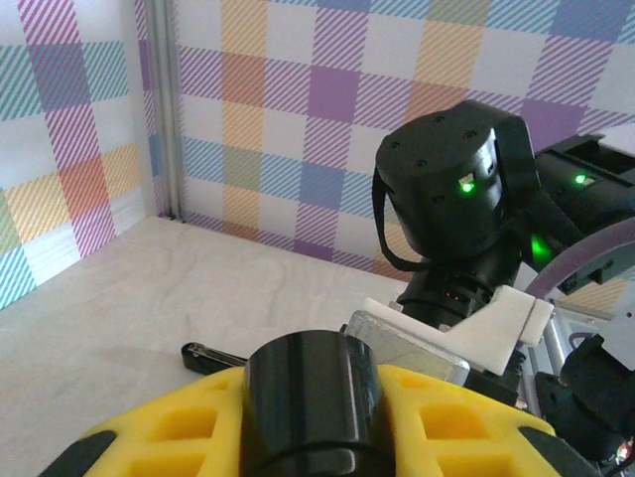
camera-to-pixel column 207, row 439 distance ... 6.0 centimetres.
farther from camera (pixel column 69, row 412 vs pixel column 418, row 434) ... Pixel column 69, row 412.
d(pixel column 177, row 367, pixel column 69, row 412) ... 12.5 centimetres.
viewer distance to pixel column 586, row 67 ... 56.2 centimetres.
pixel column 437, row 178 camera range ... 17.8 centimetres.
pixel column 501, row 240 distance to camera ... 22.7 centimetres.
